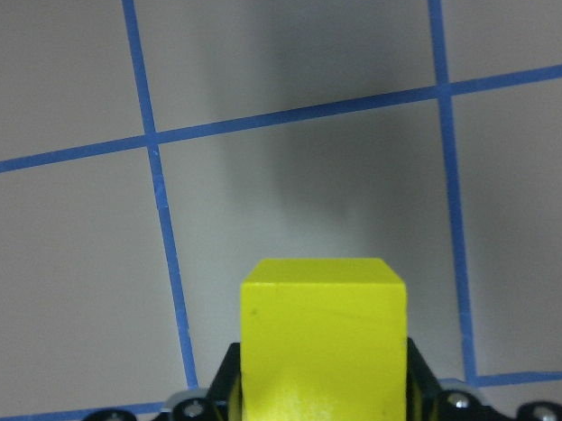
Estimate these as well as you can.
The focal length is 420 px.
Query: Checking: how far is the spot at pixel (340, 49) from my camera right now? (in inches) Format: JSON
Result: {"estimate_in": 13.0}
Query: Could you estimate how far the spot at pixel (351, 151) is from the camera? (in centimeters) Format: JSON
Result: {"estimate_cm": 33.7}
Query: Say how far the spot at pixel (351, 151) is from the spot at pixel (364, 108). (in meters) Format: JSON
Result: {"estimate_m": 0.036}
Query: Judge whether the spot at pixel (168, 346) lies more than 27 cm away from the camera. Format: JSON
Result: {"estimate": true}
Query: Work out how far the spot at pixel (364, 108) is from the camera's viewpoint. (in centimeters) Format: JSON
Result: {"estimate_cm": 33.3}
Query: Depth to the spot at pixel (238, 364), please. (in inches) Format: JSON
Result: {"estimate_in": 5.4}
